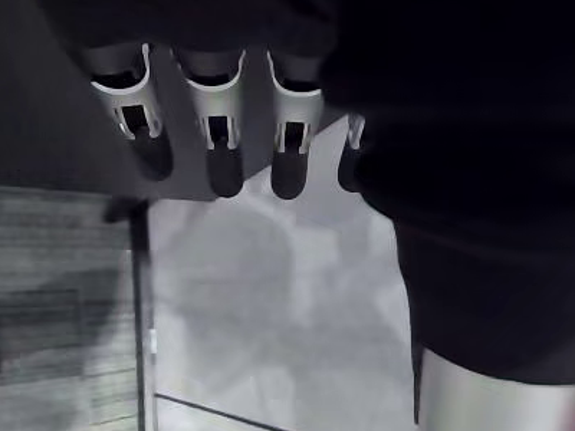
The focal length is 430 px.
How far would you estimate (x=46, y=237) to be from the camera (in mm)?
628

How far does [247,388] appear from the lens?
1.721 feet

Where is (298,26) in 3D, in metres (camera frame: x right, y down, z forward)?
(0.002, -0.029, 0.070)

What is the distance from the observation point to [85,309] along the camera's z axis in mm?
642

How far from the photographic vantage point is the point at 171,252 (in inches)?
27.08

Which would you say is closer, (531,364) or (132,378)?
(531,364)

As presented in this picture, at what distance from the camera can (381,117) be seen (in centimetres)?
6.3

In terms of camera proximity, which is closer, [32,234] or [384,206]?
[384,206]

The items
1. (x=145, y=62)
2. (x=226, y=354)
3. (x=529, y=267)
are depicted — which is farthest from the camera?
(x=226, y=354)

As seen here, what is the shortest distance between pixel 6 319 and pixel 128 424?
9.11 inches

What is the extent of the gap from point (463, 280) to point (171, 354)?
677 mm

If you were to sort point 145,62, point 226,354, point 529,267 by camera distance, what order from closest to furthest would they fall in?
point 529,267, point 145,62, point 226,354

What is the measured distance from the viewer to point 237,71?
13.1 cm

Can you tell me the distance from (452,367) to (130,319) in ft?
2.222

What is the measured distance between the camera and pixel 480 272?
59mm

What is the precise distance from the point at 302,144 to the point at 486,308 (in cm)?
11.8

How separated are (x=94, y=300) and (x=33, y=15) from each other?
1.769 ft

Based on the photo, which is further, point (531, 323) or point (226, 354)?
point (226, 354)

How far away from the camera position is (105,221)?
678 mm

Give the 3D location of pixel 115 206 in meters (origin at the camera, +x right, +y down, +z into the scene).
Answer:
(-0.267, -0.013, 0.690)

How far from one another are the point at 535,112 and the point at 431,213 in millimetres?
18

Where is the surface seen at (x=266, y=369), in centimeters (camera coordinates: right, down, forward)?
(-2.5, 18.1, 49.7)

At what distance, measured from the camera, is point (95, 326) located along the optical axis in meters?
0.645
